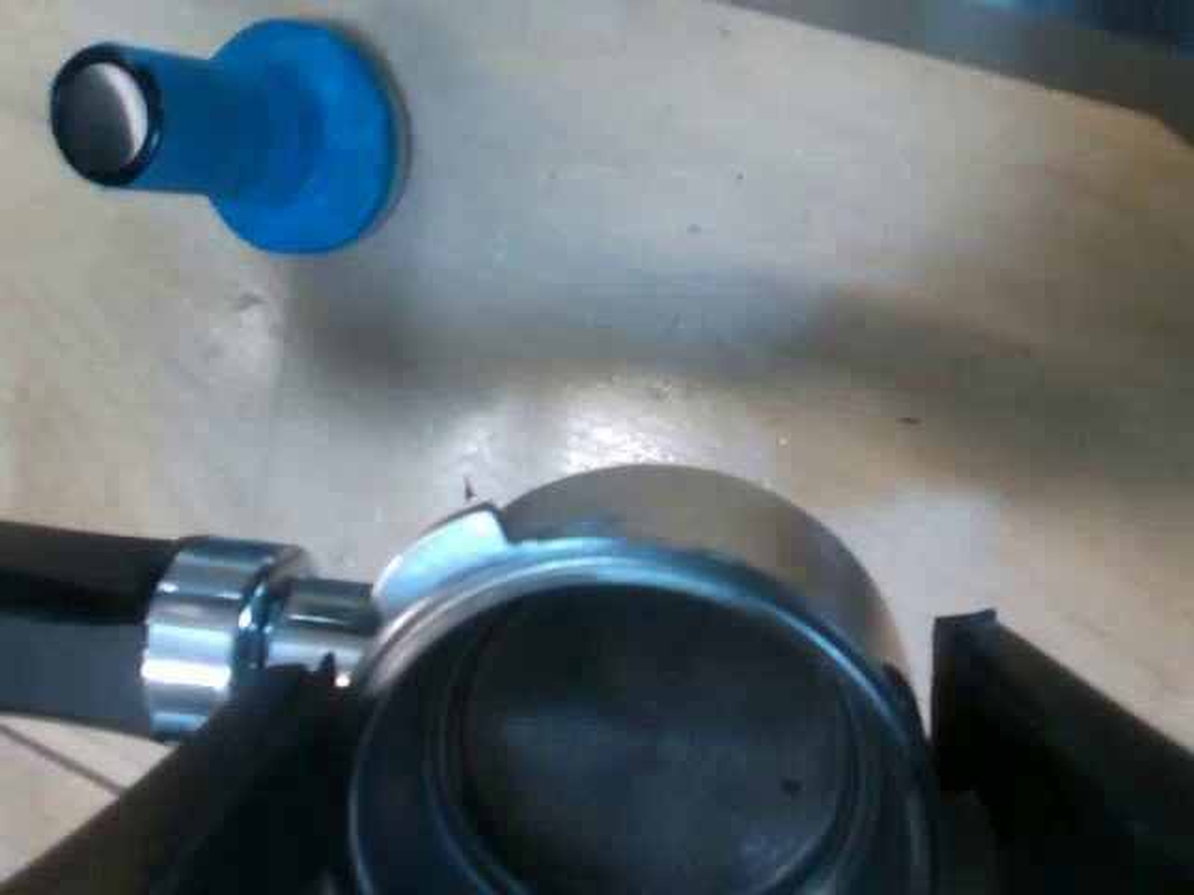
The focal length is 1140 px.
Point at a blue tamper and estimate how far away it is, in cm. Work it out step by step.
Location: (280, 125)
Edge pixels: (55, 137), (403, 137)
Size in pixels = 403 − 55 = 348 px
True size ≈ 7.2 cm
Distance from the camera = focal length × true size ÷ size in pixels = 1140 × 7.2 ÷ 348 = 23.6 cm
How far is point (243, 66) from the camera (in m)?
0.239
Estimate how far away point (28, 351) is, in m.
0.299
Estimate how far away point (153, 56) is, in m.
0.201
